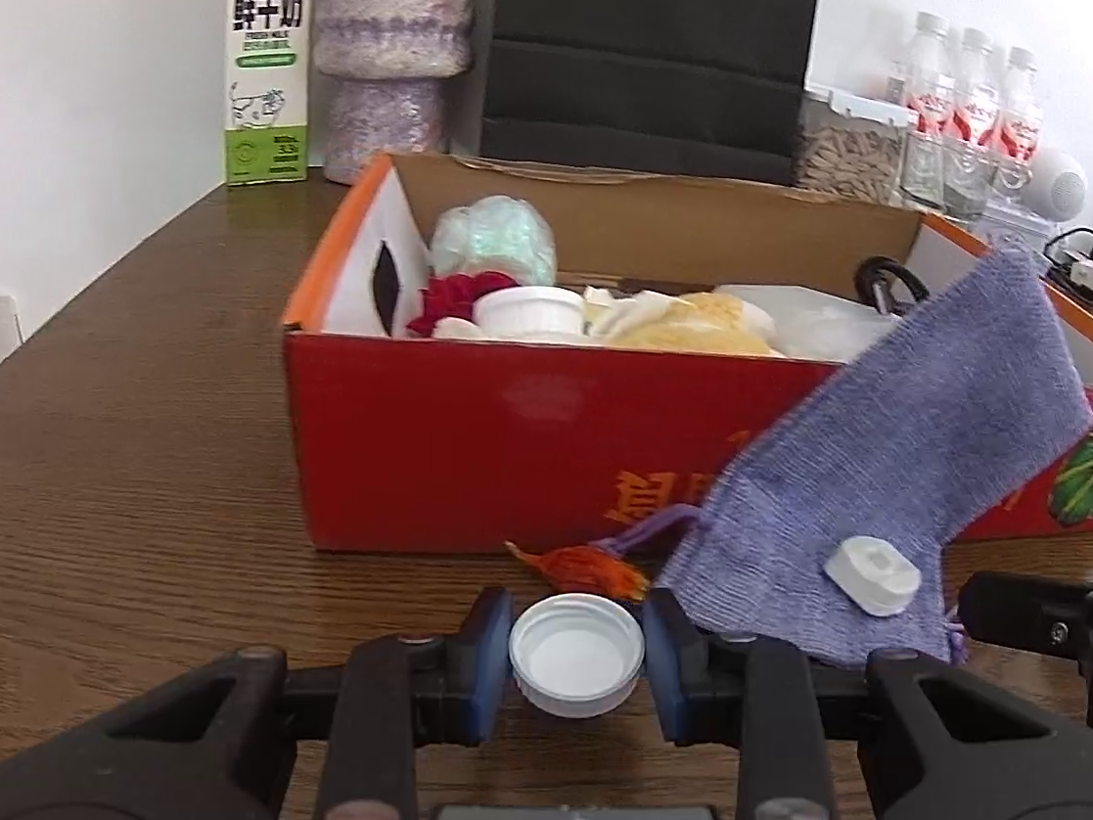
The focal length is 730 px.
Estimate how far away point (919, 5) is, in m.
0.58
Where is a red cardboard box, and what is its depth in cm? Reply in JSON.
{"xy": [488, 447], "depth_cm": 18.9}
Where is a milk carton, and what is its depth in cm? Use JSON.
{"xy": [268, 56], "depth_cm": 50.1}
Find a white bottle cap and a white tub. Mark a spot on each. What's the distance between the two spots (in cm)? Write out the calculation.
White bottle cap: pixel (576, 655), depth ≈ 12.9 cm
White tub: pixel (532, 310), depth ≈ 25.1 cm
Gap in the image plane ≈ 8.3 cm
Depth gap = 25.1 - 12.9 = 12.2 cm
Straight-line distance = √(gap in the image plane² + depth gap²) = √(8.3² + 12.2²) = 14.8 cm
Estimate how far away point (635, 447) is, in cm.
19.4
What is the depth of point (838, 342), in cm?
25.8
